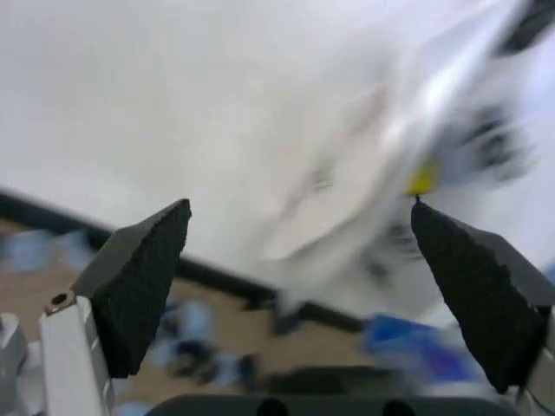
Relative to the camera, the spot at (x=505, y=80) sits at a depth of 31.4 centimetres.
Relative to the camera, the spot at (x=317, y=208) sits at a depth of 37.4 centimetres.
Taking depth into account, the spot at (x=317, y=208) and the spot at (x=337, y=208) are 4.0 centimetres apart.
